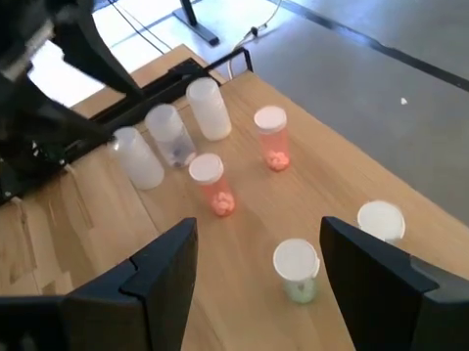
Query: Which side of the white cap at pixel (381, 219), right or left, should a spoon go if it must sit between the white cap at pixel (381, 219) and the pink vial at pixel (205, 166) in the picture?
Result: Left
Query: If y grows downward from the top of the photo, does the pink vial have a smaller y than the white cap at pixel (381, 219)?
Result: Yes
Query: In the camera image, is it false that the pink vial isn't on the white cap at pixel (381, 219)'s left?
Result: Yes
